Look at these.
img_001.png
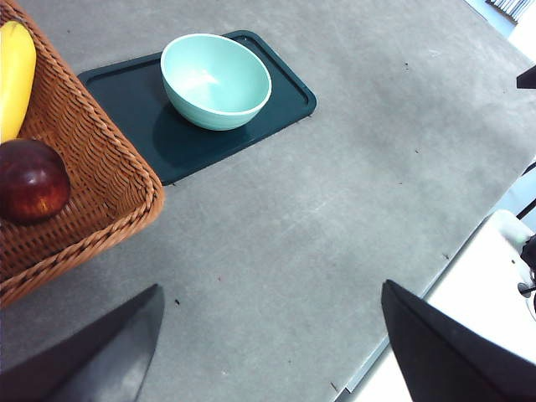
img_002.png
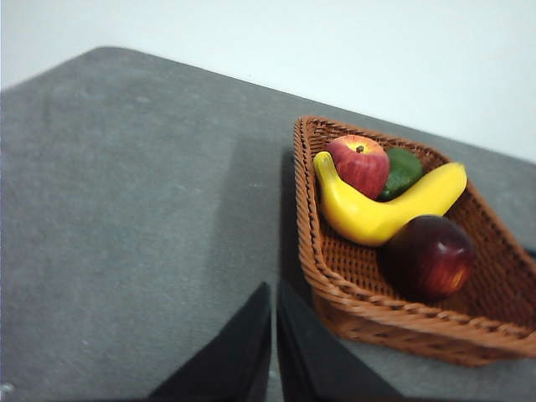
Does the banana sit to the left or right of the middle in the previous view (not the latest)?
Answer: Left.
